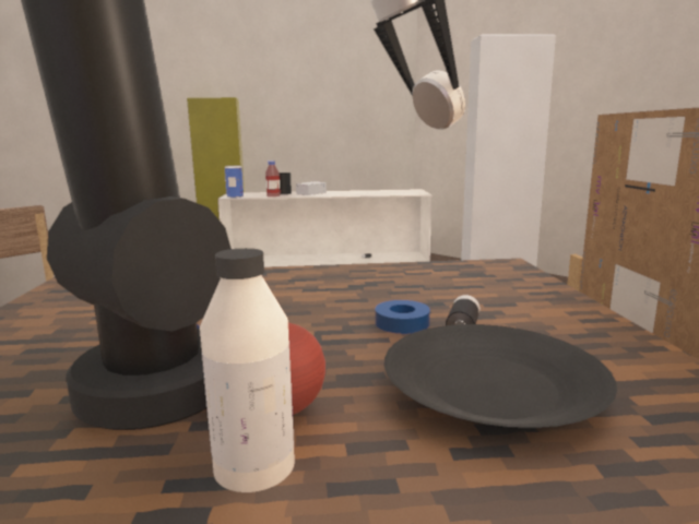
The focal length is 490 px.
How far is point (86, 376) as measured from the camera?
41.1 cm

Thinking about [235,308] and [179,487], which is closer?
[235,308]

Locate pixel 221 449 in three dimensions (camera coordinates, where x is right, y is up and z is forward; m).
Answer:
(-0.084, -0.122, 0.321)

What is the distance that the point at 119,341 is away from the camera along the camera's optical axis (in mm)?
403

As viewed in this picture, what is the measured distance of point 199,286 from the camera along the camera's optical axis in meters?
0.410

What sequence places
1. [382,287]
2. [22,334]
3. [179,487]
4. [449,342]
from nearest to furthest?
[179,487], [449,342], [22,334], [382,287]

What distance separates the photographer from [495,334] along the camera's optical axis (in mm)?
526

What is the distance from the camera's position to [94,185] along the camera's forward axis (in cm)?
36.7

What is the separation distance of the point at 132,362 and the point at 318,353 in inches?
6.08

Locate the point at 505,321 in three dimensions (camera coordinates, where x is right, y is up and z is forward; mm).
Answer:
(193, -74, 612)

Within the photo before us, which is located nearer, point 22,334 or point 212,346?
point 212,346

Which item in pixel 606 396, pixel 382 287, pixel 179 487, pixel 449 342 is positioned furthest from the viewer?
pixel 382 287

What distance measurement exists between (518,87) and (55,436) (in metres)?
1.616

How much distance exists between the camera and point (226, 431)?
1.033 ft

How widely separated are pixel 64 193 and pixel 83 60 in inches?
96.66

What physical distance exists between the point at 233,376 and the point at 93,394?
158mm

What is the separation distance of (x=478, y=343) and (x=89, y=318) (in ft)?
1.612

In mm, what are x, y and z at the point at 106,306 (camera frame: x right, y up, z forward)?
(-192, -35, 391)

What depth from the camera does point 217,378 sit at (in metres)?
0.307

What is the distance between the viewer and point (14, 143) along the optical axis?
2267mm

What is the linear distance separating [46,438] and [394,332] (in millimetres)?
353

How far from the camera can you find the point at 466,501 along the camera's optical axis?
313 mm
